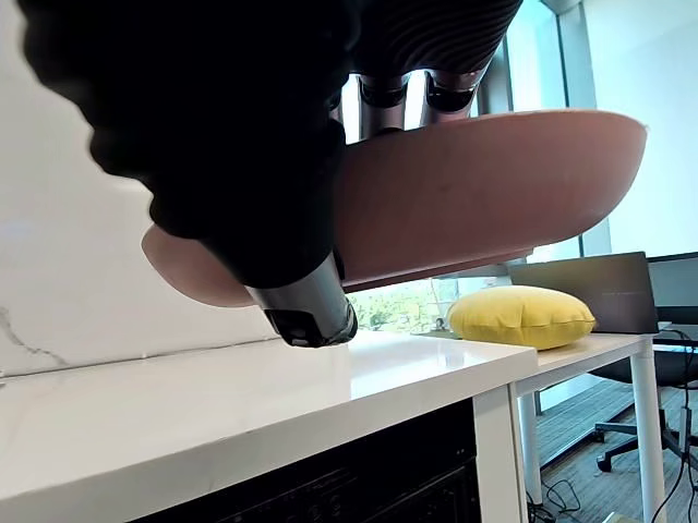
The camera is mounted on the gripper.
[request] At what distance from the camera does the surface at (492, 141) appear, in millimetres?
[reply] 86 millimetres
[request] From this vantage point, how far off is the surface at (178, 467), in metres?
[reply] 0.185 metres
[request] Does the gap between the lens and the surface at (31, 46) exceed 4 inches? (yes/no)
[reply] no
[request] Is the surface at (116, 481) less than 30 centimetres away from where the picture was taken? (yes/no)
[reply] yes
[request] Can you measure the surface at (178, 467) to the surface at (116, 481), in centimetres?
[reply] 3.0 centimetres
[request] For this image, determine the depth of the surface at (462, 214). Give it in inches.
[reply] 3.6 inches
